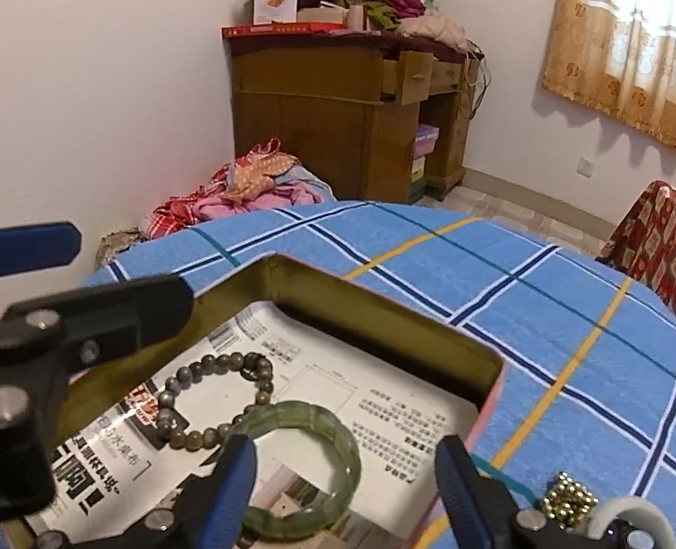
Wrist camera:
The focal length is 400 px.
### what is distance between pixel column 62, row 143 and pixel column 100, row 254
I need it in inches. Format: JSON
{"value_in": 14.0}

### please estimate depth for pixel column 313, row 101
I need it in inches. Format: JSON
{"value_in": 45.2}

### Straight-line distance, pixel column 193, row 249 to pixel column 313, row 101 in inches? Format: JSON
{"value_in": 39.2}

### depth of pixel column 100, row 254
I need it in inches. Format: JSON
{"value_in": 39.9}

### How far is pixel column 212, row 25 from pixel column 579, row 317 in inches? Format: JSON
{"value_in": 52.8}

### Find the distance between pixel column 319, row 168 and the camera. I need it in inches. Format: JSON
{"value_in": 49.8}

